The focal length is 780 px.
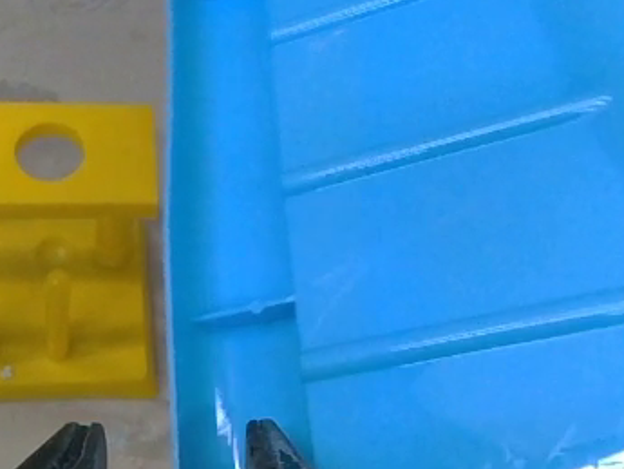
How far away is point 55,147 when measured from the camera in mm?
253

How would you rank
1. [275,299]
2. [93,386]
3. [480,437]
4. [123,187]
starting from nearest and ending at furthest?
[480,437]
[275,299]
[123,187]
[93,386]

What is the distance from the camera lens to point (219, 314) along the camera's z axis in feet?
0.50

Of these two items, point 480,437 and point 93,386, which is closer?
point 480,437

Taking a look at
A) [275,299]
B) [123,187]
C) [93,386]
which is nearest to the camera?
[275,299]

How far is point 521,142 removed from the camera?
153mm

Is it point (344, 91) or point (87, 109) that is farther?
point (87, 109)

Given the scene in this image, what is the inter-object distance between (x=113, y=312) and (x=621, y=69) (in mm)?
214

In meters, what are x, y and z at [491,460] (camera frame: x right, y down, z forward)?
(0.029, 0.037, 0.129)

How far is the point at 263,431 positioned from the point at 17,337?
0.19 m

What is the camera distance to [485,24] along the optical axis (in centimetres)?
16.7

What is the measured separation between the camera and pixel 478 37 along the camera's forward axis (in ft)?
0.55

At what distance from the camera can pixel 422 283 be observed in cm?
14.6

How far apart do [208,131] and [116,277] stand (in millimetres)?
155

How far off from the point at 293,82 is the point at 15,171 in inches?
4.42

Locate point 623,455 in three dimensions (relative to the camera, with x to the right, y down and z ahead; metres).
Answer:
(0.048, 0.034, 0.124)

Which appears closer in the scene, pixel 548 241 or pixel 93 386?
pixel 548 241

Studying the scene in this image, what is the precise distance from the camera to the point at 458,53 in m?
0.17

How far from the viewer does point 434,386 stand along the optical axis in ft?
0.45

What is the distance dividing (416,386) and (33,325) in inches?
7.97

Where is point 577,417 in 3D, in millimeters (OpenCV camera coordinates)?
(42, 30, 129)

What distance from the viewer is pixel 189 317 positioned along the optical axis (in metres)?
0.15

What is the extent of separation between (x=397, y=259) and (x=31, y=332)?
19.4 centimetres
